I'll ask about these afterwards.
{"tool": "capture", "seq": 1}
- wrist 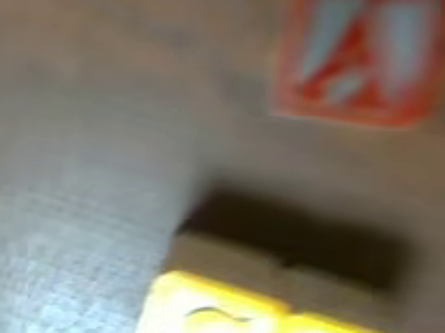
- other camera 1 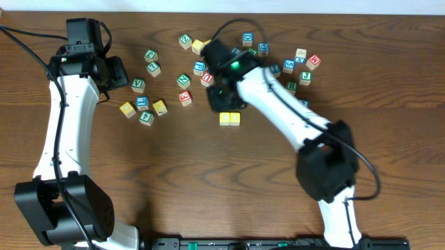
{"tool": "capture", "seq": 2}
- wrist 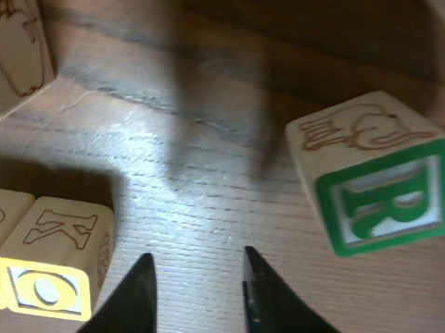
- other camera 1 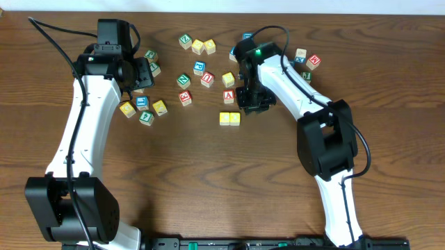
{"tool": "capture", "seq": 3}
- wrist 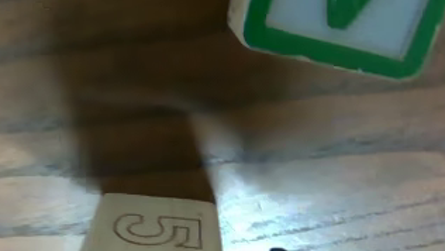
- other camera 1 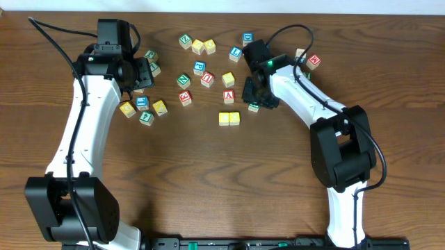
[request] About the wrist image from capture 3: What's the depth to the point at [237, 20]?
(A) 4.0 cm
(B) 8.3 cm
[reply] (B)
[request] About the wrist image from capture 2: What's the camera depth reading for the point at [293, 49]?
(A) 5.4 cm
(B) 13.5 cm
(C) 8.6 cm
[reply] (C)
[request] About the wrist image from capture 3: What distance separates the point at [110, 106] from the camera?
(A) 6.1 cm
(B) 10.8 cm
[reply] (B)
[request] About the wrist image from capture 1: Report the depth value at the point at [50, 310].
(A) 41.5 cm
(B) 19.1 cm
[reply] (B)
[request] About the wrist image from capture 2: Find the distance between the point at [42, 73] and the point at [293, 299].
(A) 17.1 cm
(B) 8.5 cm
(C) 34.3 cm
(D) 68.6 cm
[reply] (B)
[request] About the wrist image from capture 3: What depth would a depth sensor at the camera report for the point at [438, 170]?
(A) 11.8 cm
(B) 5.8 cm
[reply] (A)
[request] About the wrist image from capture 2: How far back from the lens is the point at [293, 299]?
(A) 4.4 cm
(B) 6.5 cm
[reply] (B)
